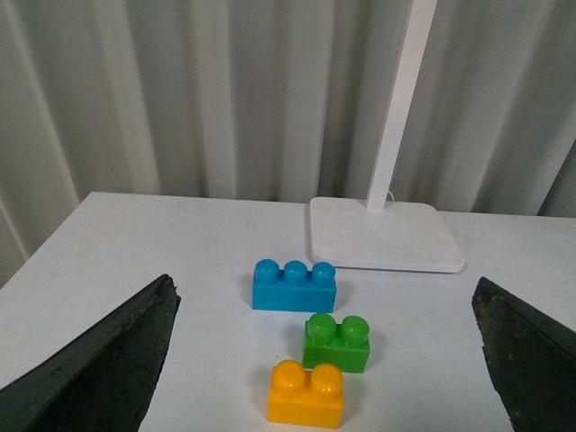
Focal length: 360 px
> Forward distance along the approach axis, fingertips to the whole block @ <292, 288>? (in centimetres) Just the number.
23.4
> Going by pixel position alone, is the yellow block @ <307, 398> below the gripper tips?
yes
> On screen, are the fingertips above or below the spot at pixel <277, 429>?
above
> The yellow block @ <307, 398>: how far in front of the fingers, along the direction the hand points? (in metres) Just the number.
0.104
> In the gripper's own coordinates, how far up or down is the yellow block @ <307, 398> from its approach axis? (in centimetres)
down: 20.8
